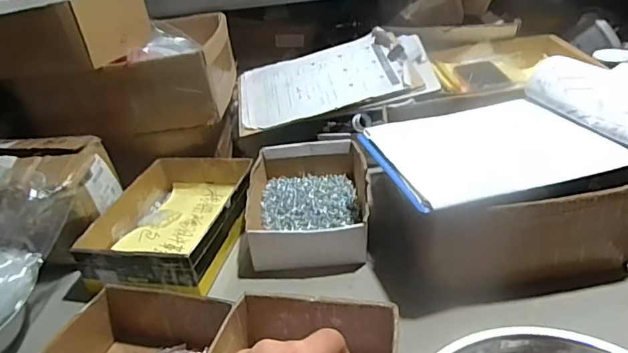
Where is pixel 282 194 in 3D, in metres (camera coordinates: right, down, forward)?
(-0.050, 0.028, 0.786)

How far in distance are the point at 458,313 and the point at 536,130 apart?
27.3 cm

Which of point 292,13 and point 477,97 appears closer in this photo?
point 477,97

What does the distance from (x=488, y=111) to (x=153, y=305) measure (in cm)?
52.2

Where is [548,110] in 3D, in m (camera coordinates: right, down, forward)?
(0.326, -0.091, 0.691)

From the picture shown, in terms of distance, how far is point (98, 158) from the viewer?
2.314 feet

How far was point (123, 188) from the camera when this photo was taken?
749 mm

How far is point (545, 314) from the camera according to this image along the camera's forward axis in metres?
0.582

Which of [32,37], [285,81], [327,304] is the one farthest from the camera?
[285,81]

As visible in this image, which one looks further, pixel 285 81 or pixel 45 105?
pixel 285 81

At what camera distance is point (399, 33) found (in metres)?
0.985

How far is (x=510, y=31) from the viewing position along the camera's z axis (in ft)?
3.187

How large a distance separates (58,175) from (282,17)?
61.6cm

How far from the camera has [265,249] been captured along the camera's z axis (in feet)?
2.124

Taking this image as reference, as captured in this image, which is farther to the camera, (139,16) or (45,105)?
(139,16)

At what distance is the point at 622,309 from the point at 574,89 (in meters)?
0.284

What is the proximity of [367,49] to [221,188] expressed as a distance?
15.27 inches

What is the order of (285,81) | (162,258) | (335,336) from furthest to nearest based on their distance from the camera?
(285,81)
(162,258)
(335,336)

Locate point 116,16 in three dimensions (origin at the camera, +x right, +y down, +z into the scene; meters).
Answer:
(-0.304, -0.247, 0.769)

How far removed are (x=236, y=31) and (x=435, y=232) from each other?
26.19 inches

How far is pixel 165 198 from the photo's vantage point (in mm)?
825

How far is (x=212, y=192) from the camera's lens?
2.652 ft

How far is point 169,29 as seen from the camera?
95.3cm
